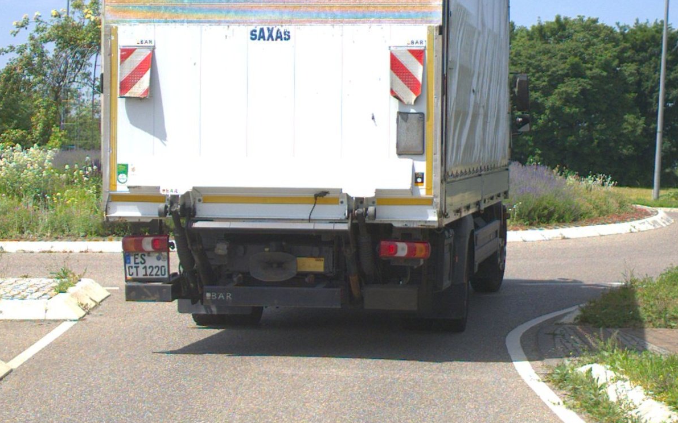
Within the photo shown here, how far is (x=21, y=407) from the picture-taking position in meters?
11.7

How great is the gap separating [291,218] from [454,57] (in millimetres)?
1659

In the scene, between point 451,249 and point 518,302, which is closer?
point 451,249

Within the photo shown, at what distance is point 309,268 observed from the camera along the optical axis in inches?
561

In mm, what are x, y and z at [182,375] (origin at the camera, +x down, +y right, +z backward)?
(1143, -1096, -13676)

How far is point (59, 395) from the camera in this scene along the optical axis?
1226 centimetres

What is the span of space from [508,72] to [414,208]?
518 cm

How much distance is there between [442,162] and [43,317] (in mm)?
5303

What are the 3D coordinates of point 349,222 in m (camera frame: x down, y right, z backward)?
(0.08, 0.08, -13.97)

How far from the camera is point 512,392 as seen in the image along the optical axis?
41.7ft

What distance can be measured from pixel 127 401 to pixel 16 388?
921 mm

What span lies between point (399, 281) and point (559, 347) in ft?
6.15

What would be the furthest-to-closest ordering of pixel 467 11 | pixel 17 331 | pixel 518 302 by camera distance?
1. pixel 518 302
2. pixel 17 331
3. pixel 467 11

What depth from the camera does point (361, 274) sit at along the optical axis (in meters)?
14.5

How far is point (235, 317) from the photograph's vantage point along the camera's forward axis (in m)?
16.5

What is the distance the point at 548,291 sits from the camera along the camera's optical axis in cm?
2180

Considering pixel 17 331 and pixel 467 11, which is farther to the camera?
pixel 17 331

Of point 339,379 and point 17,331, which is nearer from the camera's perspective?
point 339,379

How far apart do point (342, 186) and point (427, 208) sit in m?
0.63

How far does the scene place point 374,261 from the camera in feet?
46.6

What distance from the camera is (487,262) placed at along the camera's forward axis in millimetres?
17227

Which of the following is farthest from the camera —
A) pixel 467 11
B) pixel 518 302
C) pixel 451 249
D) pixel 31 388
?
pixel 518 302

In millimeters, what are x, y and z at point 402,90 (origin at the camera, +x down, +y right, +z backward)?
(-859, 449, -13874)
